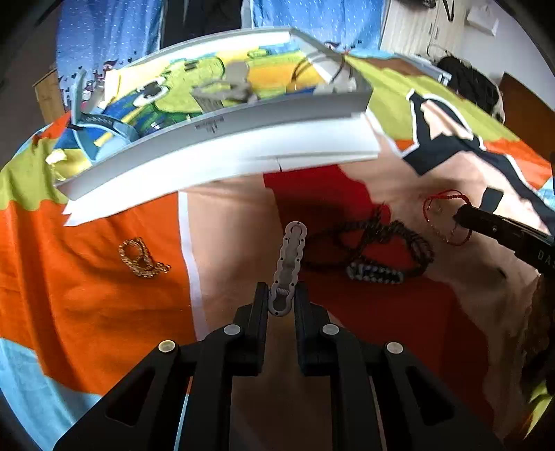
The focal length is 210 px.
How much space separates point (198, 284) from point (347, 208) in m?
0.140

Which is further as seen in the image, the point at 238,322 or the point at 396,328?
the point at 396,328

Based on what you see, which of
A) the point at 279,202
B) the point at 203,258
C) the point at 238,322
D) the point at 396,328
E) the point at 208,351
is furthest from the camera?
the point at 279,202

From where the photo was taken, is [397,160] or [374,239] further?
[397,160]

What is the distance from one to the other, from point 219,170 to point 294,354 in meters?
0.150

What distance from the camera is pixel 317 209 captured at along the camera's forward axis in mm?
179

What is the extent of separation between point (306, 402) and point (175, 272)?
12.8cm

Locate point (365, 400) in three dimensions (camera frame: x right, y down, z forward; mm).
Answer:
(24, 47, 43)

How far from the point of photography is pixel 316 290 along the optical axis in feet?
0.504

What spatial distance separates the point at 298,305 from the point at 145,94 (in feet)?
1.048

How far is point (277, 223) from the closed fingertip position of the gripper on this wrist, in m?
0.059

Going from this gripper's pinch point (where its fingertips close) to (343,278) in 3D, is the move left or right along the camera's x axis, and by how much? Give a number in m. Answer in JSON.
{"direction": "right", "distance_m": 0.051}

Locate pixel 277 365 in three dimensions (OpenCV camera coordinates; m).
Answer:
(-0.001, 0.070, 0.098)

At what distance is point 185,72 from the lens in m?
0.222

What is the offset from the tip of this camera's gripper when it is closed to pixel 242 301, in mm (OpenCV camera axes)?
(-25, 12, 11)

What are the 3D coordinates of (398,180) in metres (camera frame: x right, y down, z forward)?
(0.133, -0.059, 0.206)

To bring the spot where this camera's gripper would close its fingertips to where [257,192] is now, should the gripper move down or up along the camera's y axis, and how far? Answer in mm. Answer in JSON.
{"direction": "up", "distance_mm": 69}

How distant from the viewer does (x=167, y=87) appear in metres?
0.208

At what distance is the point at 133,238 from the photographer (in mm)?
150

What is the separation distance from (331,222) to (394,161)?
139 millimetres

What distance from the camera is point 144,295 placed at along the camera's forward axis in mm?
122

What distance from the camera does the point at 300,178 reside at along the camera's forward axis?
189 mm

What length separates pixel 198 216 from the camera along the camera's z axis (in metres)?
0.161

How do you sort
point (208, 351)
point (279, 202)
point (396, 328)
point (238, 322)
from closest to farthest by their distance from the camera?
point (208, 351) → point (238, 322) → point (396, 328) → point (279, 202)

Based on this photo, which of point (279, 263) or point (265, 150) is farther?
point (265, 150)

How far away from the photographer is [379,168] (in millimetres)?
216

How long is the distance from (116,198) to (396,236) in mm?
266
